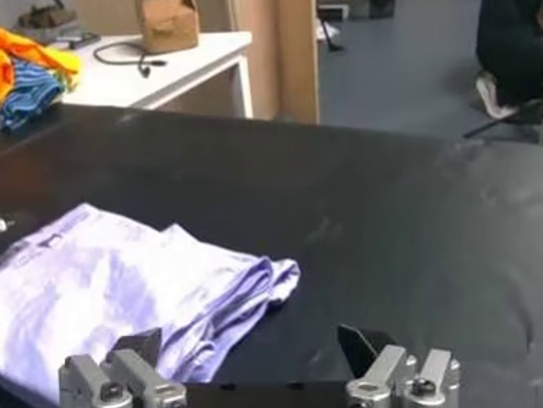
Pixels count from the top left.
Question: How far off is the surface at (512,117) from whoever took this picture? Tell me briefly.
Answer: Depth: 2.381 m.

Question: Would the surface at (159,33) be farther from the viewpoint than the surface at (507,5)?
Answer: Nope.

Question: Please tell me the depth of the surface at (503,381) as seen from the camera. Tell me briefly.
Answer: Maybe 0.314 m.

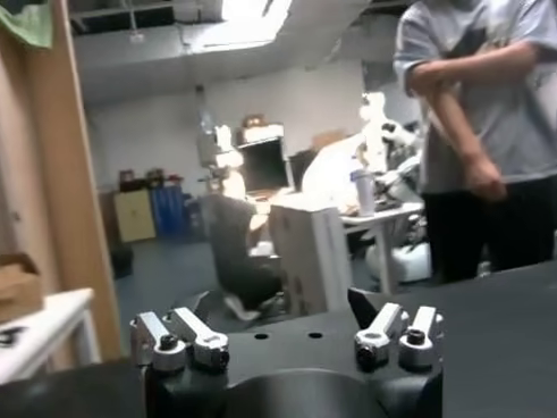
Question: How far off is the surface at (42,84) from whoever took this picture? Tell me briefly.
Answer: Depth: 2.101 m.

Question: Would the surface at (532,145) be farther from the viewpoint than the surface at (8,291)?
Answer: Yep.

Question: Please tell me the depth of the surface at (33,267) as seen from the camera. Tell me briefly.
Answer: Maybe 1.016 m.

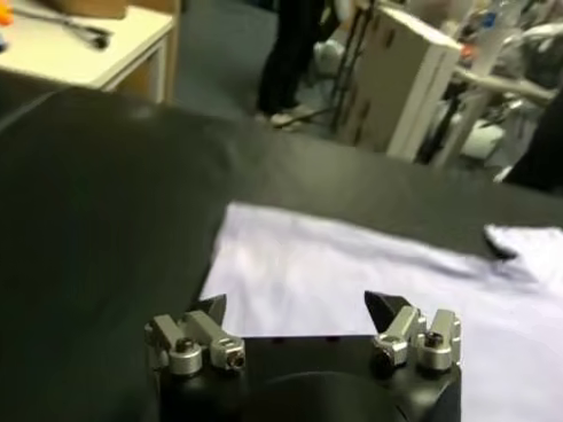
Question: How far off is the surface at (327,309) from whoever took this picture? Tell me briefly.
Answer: Depth: 0.321 m.

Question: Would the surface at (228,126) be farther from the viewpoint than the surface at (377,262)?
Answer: Yep.

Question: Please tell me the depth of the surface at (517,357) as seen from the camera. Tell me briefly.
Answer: Maybe 0.331 m.

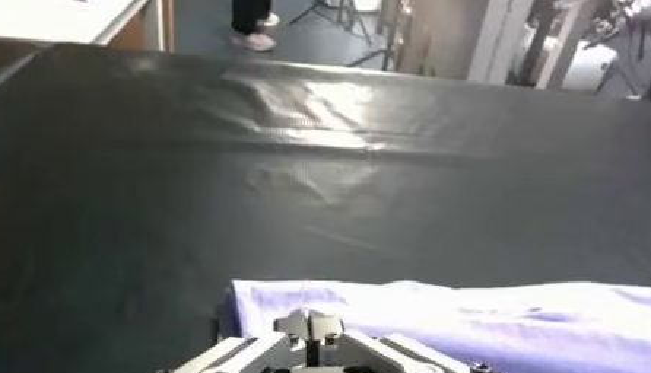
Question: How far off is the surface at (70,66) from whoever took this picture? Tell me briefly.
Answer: Depth: 0.531 m.

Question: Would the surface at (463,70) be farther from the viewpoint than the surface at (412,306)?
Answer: Yep.

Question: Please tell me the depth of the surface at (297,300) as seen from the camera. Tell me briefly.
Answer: Maybe 0.282 m.

